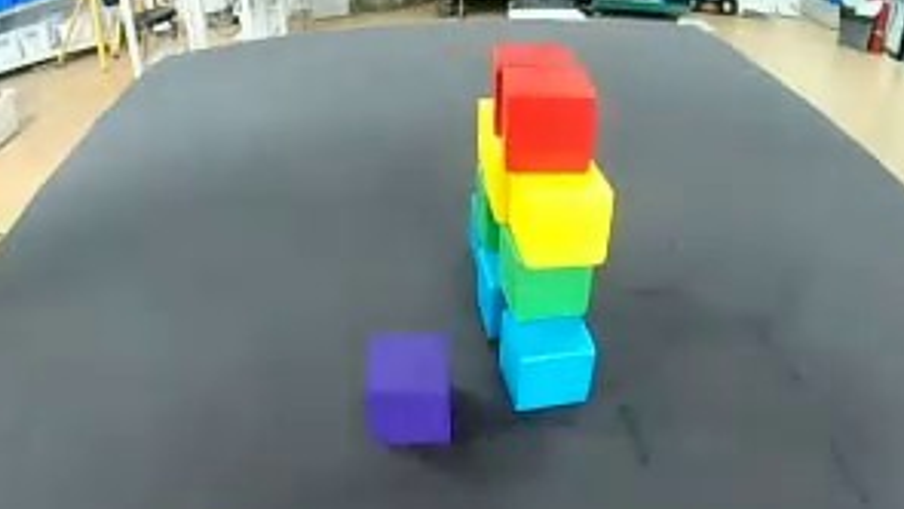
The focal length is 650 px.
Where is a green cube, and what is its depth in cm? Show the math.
Pixel: (540, 292)
Opposite edges: (504, 274), (592, 274)
Span in pixels = 592 − 504 = 88 px
Real span ≈ 3.3 cm
Distance from the camera = focal length × real span ÷ span in pixels = 650 × 3.3 ÷ 88 = 24.4 cm
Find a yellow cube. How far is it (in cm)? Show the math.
Pixel: (559, 216)
Opposite edges: (510, 225), (610, 212)
Span in pixels = √((610 − 510)² + (225 − 212)²) = 101 px
Real span ≈ 3.5 cm
Distance from the camera = focal length × real span ÷ span in pixels = 650 × 3.5 ÷ 101 = 22.5 cm
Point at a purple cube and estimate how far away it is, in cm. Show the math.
Pixel: (409, 369)
Opposite edges: (409, 335), (409, 446)
Span in pixels = 446 − 335 = 111 px
Real span ≈ 4.1 cm
Distance from the camera = focal length × real span ÷ span in pixels = 650 × 4.1 ÷ 111 = 24.0 cm
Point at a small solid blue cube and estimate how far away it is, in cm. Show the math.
Pixel: (546, 354)
Opposite edges: (548, 320), (548, 406)
Span in pixels = 406 − 320 = 86 px
Real span ≈ 3.4 cm
Distance from the camera = focal length × real span ÷ span in pixels = 650 × 3.4 ÷ 86 = 25.7 cm
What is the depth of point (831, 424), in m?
0.250
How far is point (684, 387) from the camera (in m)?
0.267
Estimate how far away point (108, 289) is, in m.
0.317
